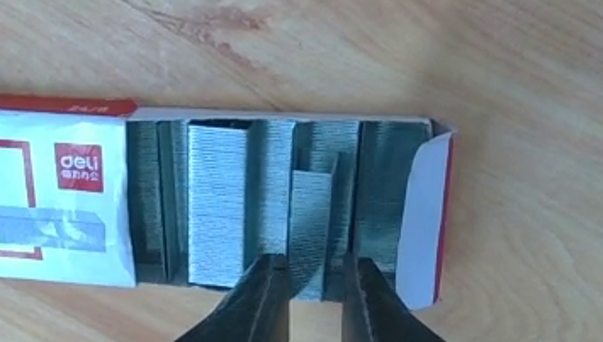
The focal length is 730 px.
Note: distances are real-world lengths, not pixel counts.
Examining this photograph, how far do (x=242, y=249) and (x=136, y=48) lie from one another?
4.7 centimetres

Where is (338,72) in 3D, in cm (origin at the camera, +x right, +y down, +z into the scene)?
(0.8, -2.0, 14.7)

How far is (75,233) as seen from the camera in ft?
0.504

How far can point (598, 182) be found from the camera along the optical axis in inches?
5.80

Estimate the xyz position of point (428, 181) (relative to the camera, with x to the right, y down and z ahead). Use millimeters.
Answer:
(25, 2, 144)

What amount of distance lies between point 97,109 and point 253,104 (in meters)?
0.032

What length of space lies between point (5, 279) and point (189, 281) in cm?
5.0

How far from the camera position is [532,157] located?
14.7cm

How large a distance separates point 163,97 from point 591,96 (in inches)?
3.40

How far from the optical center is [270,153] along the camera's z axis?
14.7 centimetres

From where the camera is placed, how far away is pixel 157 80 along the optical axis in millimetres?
152

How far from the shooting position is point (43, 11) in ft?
0.493

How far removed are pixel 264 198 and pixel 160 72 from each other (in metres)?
0.034

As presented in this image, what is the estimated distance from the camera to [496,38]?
0.460ft

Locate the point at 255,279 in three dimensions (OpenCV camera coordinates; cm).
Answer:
(-0.8, 1.9, 12.7)

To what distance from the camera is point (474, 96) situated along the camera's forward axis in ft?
0.474

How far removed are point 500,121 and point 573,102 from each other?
1.4cm

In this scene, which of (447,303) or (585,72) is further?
(447,303)

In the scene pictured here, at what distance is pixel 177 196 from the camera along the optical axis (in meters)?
0.152
